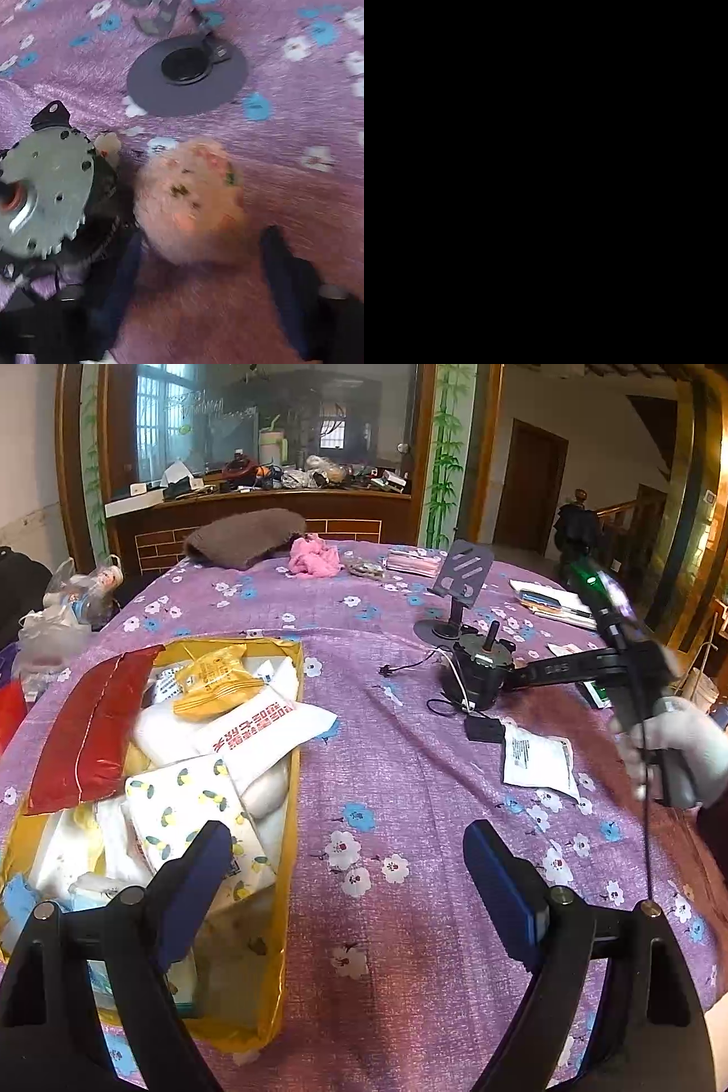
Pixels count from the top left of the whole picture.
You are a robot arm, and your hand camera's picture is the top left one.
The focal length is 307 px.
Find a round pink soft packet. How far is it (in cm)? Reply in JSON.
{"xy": [191, 201], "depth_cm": 11.3}
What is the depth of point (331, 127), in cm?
15.2
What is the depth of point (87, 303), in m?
0.072
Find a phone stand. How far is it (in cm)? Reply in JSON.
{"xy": [186, 75], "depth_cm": 18.7}
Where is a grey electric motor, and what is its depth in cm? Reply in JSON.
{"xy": [47, 199], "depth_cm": 10.5}
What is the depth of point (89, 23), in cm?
24.8
